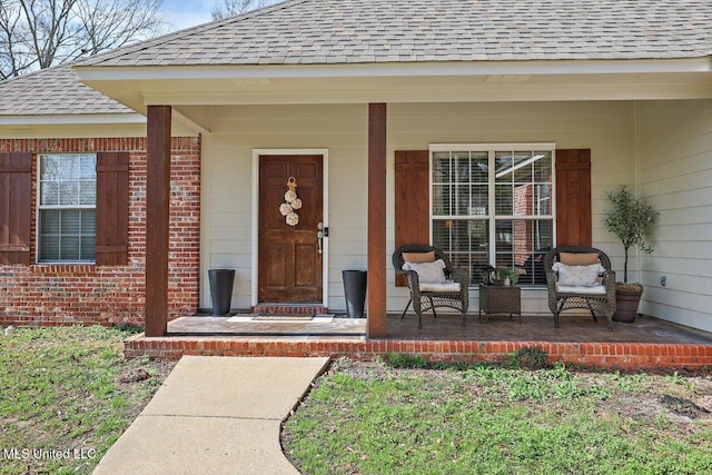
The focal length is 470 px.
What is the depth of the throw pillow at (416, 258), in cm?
546.1
